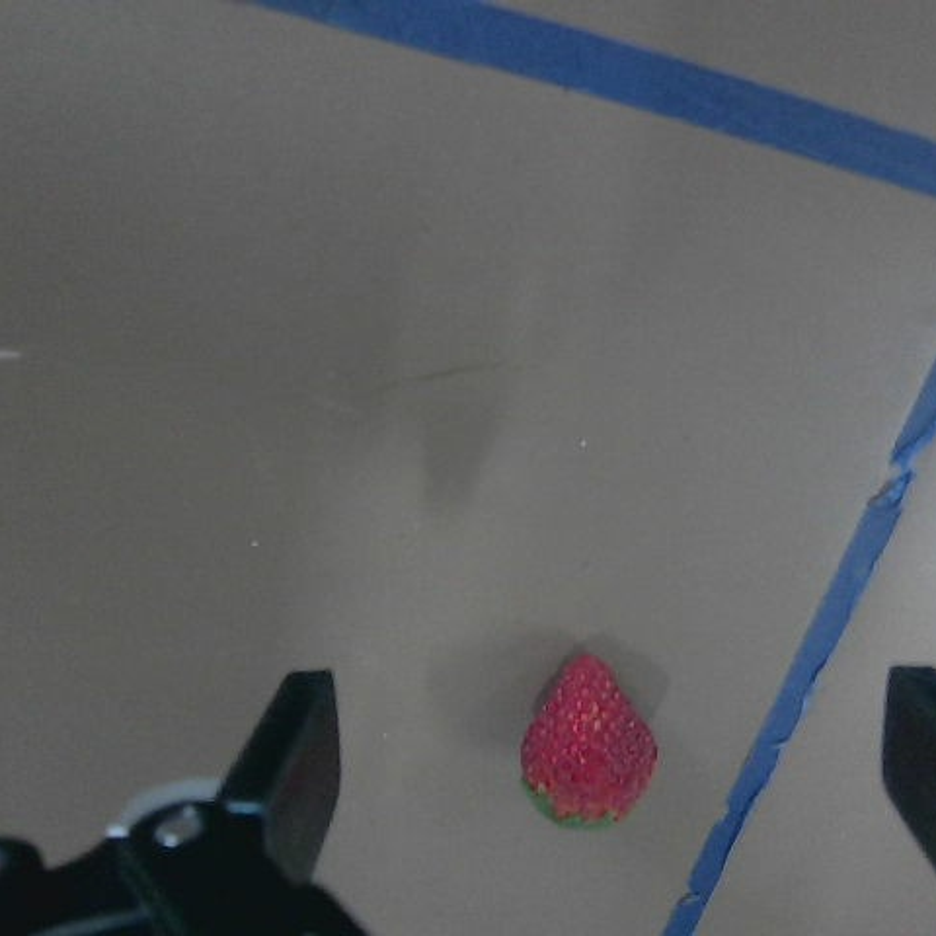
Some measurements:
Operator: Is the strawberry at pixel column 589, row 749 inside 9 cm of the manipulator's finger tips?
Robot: Yes.
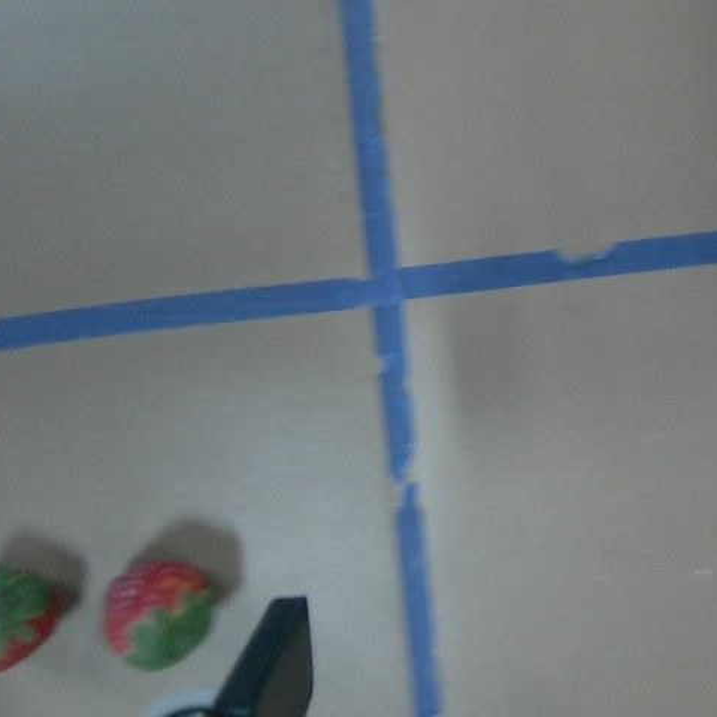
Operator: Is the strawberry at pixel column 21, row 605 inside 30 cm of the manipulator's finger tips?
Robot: Yes.
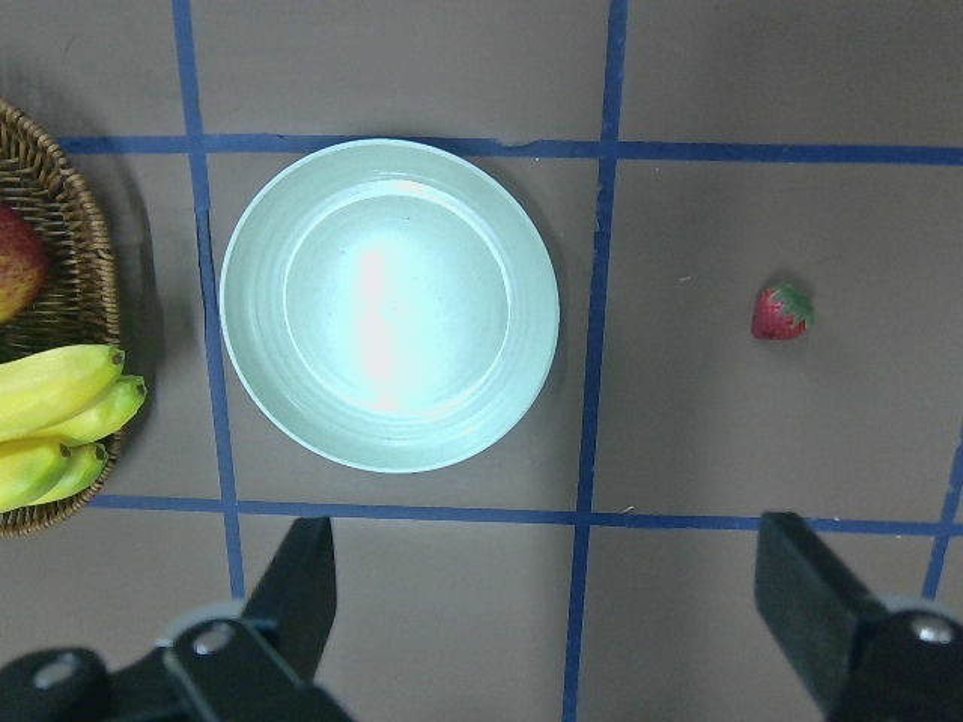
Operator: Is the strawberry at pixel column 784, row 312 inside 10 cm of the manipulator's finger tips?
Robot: No.
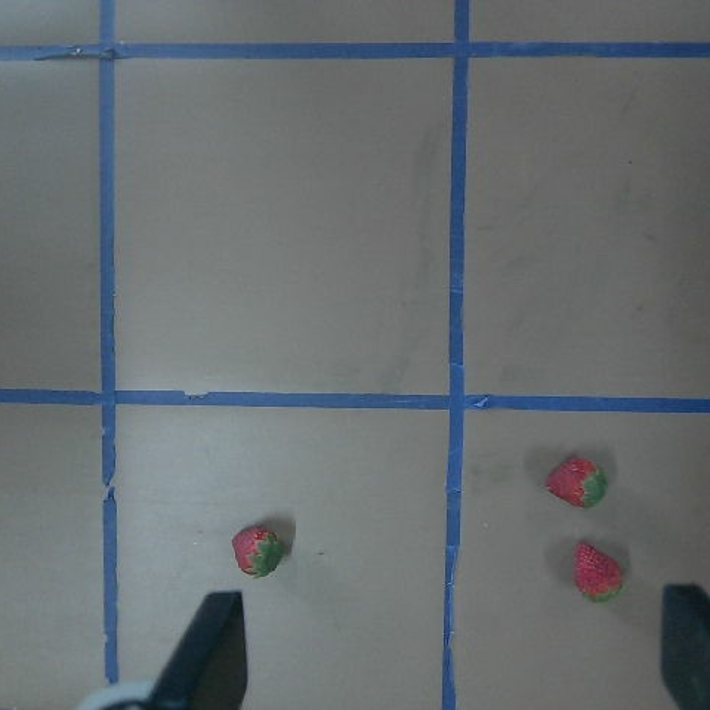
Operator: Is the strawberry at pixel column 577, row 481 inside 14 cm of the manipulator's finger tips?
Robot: No.
